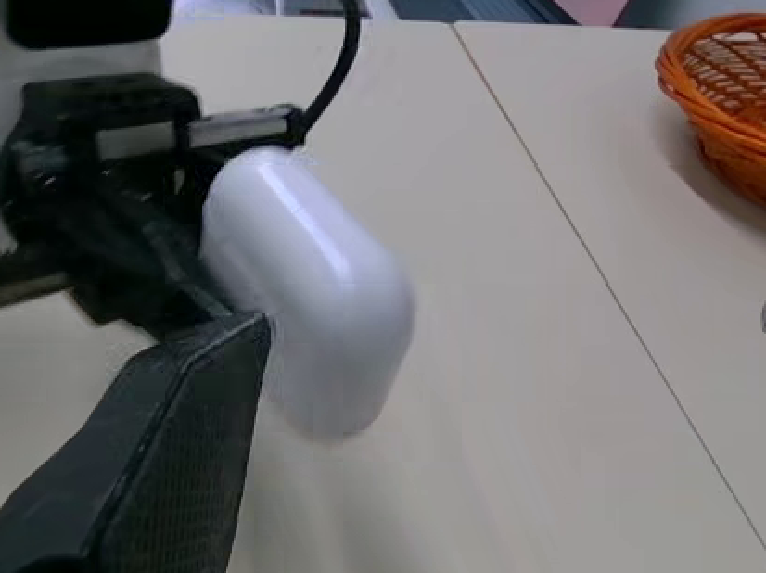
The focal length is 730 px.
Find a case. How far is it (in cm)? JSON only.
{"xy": [305, 292], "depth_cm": 11.8}
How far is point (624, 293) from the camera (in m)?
0.420
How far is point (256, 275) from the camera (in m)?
0.127
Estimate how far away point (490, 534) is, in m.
0.289
